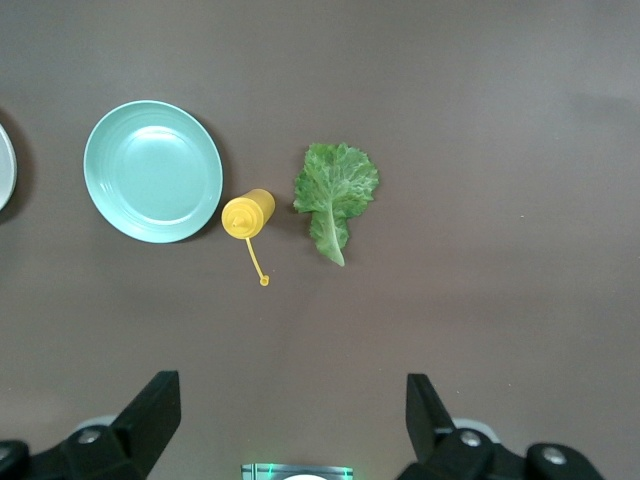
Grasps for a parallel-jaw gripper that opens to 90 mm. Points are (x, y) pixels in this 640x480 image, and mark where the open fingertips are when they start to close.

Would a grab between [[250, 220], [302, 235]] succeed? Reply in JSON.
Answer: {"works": false, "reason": "finger_hits_object"}

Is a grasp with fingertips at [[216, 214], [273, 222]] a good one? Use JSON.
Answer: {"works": true}

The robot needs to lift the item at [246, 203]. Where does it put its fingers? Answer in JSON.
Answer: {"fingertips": [[227, 192], [264, 239]]}

